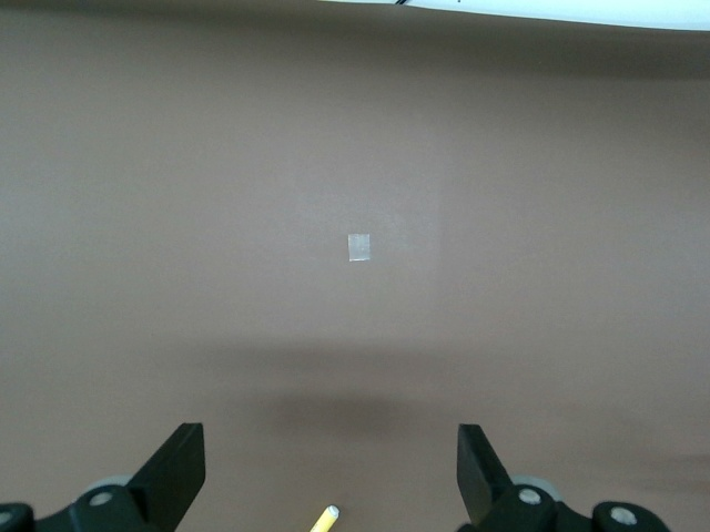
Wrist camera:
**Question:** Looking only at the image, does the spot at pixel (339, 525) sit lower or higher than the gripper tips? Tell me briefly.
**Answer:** In the image, the spot at pixel (339, 525) appears lower than the gripper tips.

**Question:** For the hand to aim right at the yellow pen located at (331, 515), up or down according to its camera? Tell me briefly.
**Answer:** Down, in its own frame.

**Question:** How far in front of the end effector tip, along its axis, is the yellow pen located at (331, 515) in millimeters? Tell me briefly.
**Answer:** Roughly 289mm.

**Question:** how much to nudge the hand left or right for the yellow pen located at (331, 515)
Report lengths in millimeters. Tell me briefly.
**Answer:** 20mm to the left to line up with the yellow pen located at (331, 515).

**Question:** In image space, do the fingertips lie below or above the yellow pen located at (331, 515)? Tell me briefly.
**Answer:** In the image, the fingertips are above the yellow pen located at (331, 515).

